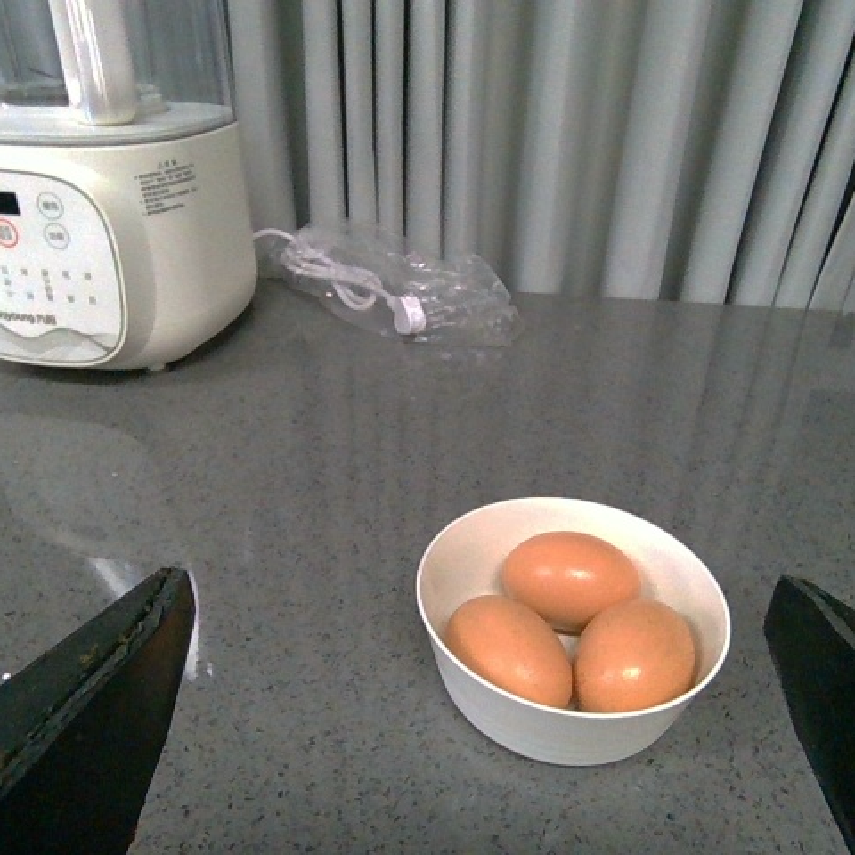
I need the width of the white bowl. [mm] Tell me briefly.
Around 113 millimeters, I'd say.

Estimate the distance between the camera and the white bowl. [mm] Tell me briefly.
Depth: 303 millimeters.

